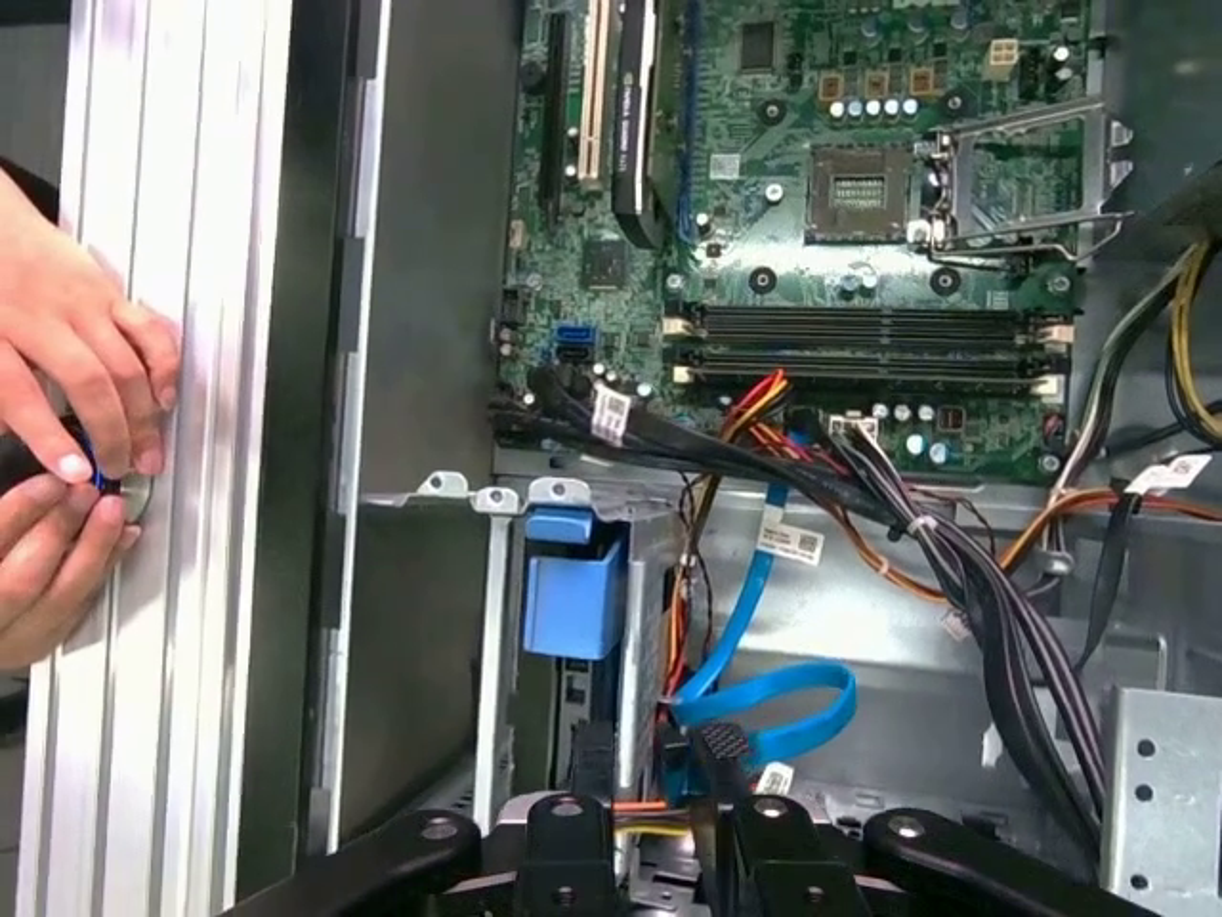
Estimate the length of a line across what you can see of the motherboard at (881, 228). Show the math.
Physical size: about 24.5 cm
Opposite edges: (512, 201), (1089, 244)
Apparent size = sqrt((1089 - 512)^2 + (244 - 201)^2) = 579 px
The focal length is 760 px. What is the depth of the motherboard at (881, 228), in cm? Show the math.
Depth = focal length * physical size / apparent size = 760 * 24.5 / 579 = 32.2 cm
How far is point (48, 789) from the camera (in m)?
0.437
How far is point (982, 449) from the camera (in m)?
0.308
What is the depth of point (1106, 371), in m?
0.295
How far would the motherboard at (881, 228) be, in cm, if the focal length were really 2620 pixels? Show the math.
Depth = focal length * physical size / apparent size = 2620 * 24.5 / 579 = 110.9 cm
